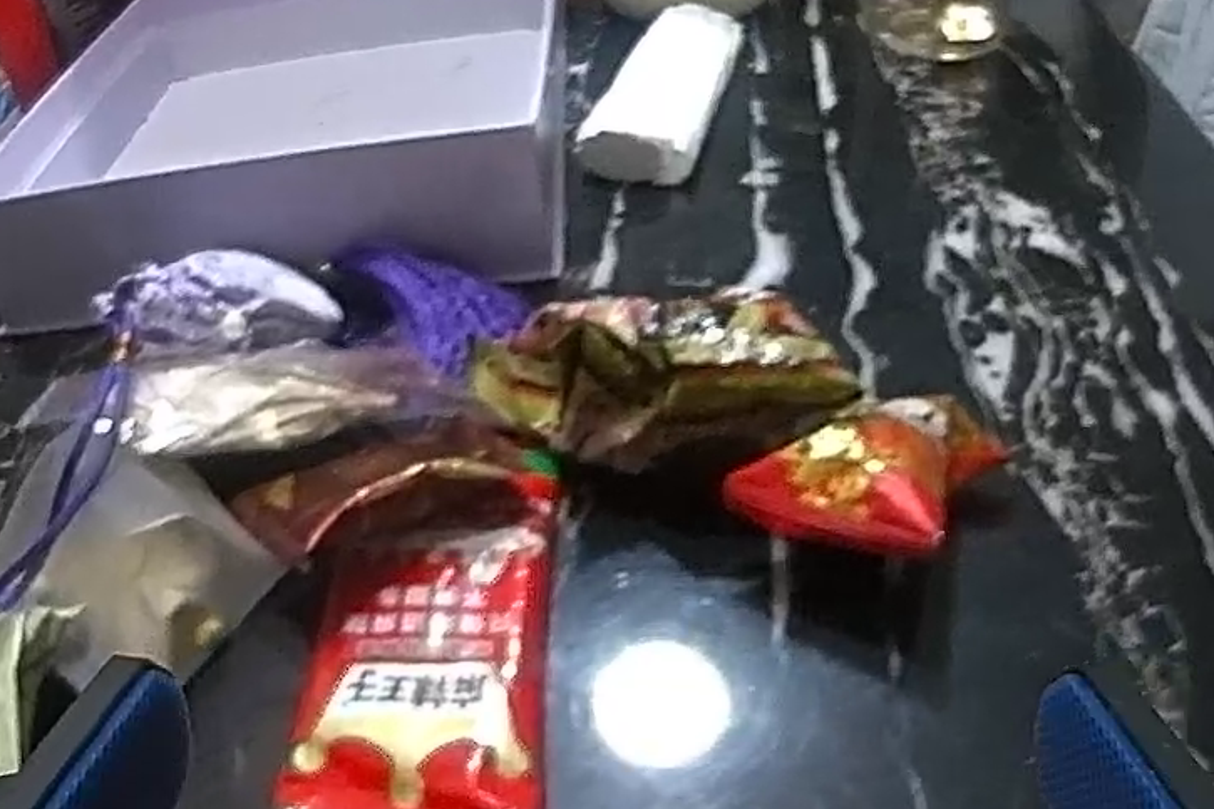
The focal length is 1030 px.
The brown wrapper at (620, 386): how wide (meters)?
It measures about 0.037 meters.
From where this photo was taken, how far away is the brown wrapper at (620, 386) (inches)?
I'd estimate 9.8 inches.
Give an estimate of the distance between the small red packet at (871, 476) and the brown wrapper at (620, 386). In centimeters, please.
Roughly 6.5 centimeters.
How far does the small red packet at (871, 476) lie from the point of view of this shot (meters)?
It's roughly 0.218 meters from the lens.
